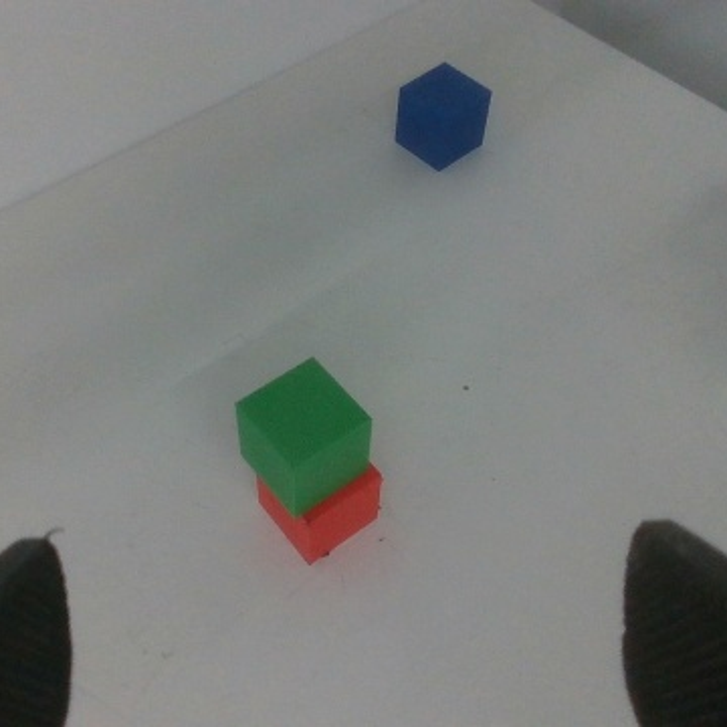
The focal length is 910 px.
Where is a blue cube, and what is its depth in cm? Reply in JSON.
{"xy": [443, 108], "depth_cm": 67.6}
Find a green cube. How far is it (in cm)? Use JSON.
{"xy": [303, 423], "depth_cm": 44.5}
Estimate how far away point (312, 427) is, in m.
0.444
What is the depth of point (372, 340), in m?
0.610
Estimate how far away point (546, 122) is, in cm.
73.4
